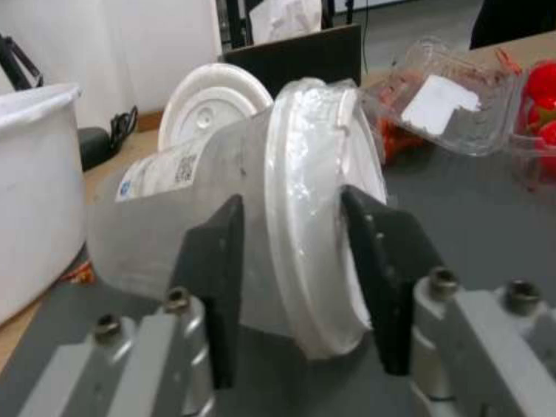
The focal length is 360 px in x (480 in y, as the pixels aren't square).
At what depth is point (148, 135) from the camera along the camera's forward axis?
0.561 metres

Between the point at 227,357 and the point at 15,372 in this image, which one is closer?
the point at 227,357

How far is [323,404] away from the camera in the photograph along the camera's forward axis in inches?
5.43

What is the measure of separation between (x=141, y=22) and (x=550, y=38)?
748mm

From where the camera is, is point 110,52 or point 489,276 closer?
point 489,276

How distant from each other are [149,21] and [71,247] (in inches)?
15.25

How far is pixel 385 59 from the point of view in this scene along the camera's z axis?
107.28 inches

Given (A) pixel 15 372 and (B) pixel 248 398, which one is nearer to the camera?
(B) pixel 248 398

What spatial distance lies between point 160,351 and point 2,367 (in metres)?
0.175

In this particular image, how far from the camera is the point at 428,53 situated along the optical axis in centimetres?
39.5

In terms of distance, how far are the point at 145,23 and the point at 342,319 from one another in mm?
544

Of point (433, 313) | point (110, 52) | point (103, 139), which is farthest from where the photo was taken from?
point (110, 52)

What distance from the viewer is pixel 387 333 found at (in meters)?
0.088

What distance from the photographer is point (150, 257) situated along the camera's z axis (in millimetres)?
157

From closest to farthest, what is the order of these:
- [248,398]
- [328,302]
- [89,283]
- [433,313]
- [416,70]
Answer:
1. [433,313]
2. [328,302]
3. [248,398]
4. [89,283]
5. [416,70]

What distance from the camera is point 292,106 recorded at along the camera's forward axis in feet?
0.401

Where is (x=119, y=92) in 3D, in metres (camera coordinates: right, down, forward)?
(-0.274, -0.151, 0.605)

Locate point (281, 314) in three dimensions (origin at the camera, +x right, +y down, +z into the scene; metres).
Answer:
(0.001, 0.026, 0.122)

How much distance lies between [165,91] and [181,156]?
47.7 cm

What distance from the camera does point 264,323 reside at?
0.129 m

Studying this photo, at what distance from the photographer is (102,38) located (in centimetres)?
57.9

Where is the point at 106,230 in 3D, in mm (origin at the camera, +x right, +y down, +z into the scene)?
(-85, 8, 175)

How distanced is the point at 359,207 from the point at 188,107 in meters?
0.158
